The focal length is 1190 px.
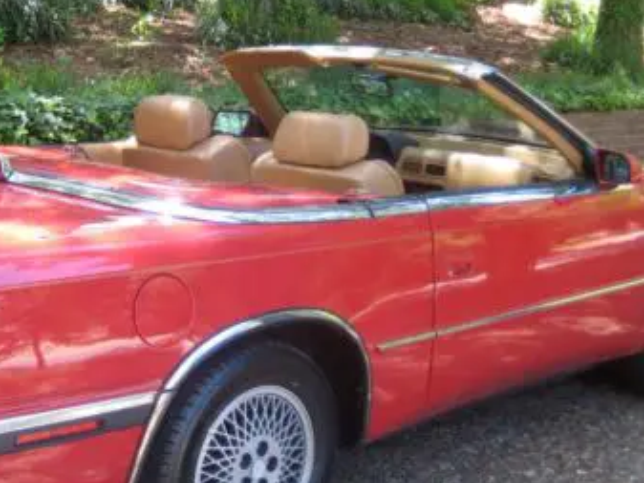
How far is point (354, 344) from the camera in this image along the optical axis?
3.72 meters

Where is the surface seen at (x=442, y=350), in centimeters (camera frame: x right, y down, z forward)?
(40, 36, 404)

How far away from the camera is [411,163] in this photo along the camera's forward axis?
5.06 m

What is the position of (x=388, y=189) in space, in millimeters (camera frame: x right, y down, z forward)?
(234, -182, 4209)

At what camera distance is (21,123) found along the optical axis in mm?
6657

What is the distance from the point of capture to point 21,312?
289 centimetres

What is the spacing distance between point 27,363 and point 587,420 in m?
3.01

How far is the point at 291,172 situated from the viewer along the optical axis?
4.27m

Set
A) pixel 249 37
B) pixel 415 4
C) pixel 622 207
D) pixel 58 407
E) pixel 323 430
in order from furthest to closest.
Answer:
pixel 415 4, pixel 249 37, pixel 622 207, pixel 323 430, pixel 58 407

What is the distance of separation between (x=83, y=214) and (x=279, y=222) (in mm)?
577

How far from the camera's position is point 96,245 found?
3070 millimetres

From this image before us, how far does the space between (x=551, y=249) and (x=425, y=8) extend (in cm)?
1036

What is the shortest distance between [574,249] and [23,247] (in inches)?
93.1

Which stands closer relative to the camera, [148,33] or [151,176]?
[151,176]

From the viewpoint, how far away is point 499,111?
483 centimetres

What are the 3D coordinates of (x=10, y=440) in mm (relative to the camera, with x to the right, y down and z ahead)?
(-759, 485, 2867)

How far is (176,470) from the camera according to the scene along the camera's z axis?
323cm

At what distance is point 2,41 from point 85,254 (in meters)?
7.15

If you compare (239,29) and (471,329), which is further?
(239,29)

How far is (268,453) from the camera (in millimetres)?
3565

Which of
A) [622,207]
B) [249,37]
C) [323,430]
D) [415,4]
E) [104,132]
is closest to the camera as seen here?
[323,430]

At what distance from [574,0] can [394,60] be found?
13.1 m

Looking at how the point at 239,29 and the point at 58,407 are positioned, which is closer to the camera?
the point at 58,407
